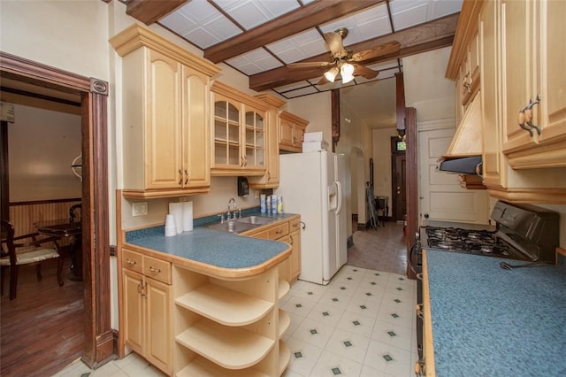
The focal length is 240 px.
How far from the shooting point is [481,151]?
4.53 ft

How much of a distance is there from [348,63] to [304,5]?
630 mm

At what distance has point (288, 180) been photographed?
3275 mm

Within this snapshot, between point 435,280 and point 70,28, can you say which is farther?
point 70,28

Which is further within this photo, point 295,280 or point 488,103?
point 295,280

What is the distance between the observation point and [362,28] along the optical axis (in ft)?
7.71

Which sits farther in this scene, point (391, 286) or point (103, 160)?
point (391, 286)

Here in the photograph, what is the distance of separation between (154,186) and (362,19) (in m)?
2.38

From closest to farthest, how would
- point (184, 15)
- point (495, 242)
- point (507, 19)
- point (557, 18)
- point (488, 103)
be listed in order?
1. point (557, 18)
2. point (507, 19)
3. point (488, 103)
4. point (495, 242)
5. point (184, 15)

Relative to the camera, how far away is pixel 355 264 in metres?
3.83

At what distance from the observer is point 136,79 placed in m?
1.77

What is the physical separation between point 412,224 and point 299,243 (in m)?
1.56

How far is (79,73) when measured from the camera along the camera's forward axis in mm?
1744

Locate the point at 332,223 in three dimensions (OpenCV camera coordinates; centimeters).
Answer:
(69, 48, 322)

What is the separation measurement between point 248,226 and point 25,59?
2.16 meters

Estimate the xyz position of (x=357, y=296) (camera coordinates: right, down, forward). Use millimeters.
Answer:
(883, 1280, 2777)

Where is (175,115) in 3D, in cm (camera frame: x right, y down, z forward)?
(-88, -60, 192)

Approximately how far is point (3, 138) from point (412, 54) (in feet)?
20.2

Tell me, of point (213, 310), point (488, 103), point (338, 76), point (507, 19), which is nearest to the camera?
point (507, 19)

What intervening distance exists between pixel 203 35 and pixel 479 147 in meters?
2.63

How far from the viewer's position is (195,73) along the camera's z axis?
205 cm

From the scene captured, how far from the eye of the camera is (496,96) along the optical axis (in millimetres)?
1045

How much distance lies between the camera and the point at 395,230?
612cm
